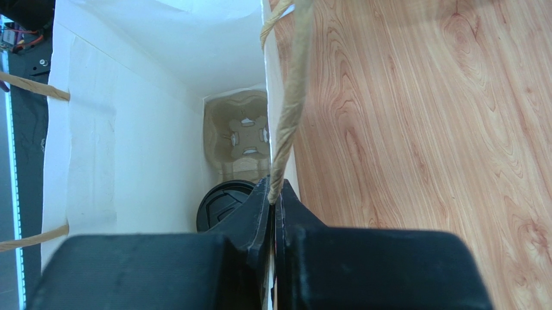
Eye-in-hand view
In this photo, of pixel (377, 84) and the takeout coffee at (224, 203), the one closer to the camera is the takeout coffee at (224, 203).
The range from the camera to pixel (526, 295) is 34.4 cm.
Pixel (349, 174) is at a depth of 38.6 cm.
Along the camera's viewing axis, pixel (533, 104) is 37.2 cm out.
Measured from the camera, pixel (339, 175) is 38.8 cm away.
